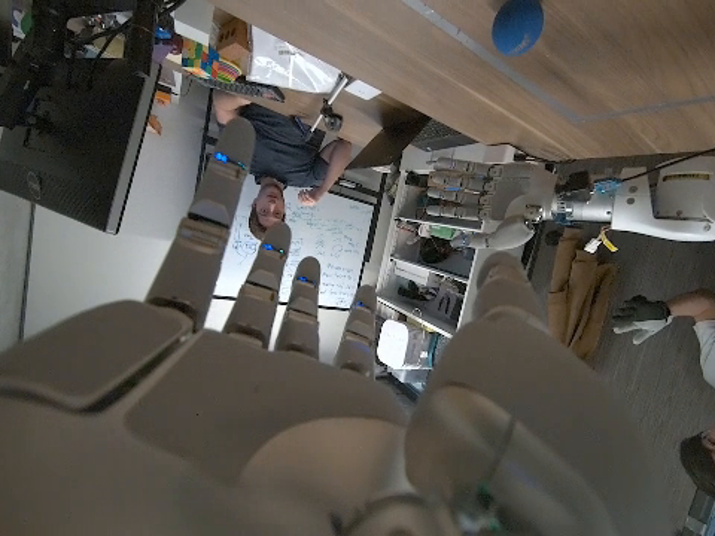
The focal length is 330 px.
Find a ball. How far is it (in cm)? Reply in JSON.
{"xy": [516, 24], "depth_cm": 37.4}
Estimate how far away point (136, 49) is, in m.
0.56
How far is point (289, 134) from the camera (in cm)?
152.9
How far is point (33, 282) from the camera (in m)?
1.82
